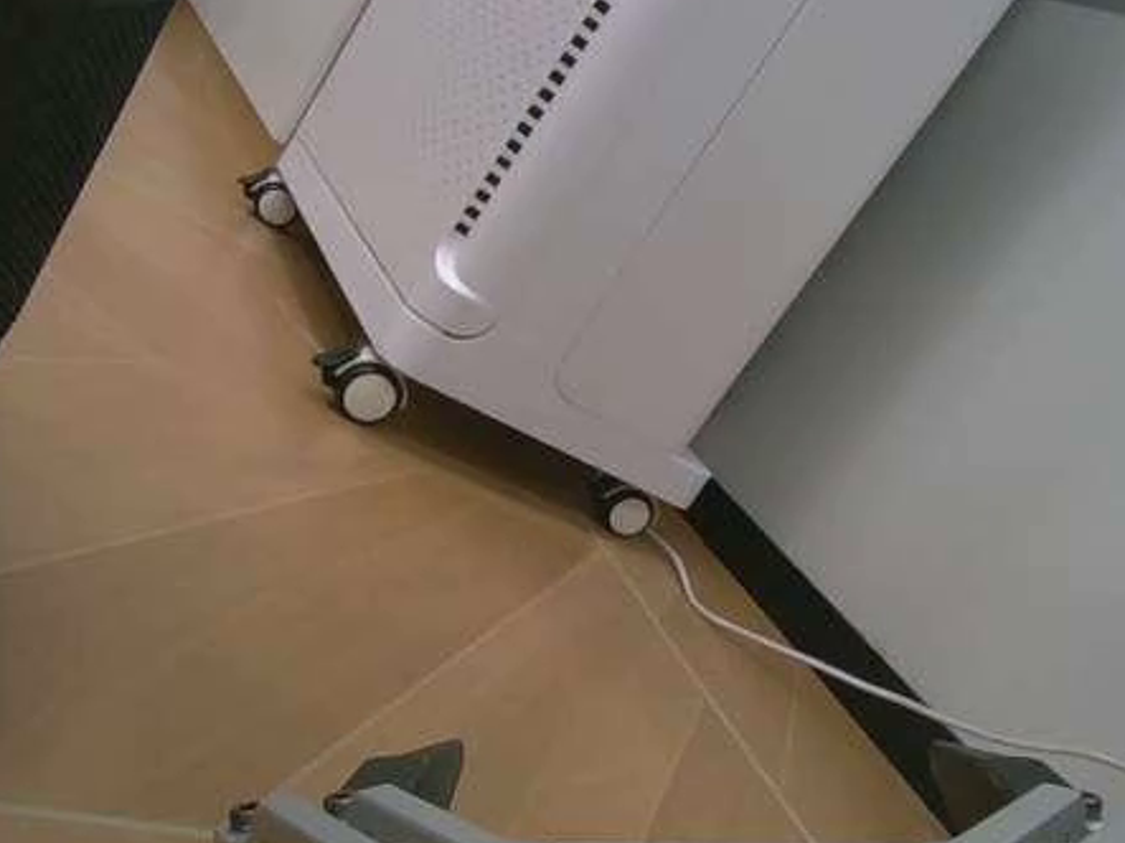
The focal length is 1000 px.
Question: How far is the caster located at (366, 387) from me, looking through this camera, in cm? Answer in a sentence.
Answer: The depth of the caster located at (366, 387) is 75.8 cm.

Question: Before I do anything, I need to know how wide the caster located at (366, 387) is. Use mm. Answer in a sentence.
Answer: Measured across, the caster located at (366, 387) comes to 48 mm.

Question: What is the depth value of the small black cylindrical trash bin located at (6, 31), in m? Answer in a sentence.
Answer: From the viewpoint of this photo, the small black cylindrical trash bin located at (6, 31) is 0.239 m away.

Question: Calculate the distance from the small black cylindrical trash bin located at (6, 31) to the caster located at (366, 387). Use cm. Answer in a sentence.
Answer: The actual distance between the small black cylindrical trash bin located at (6, 31) and the caster located at (366, 387) is close to 52.2 cm.

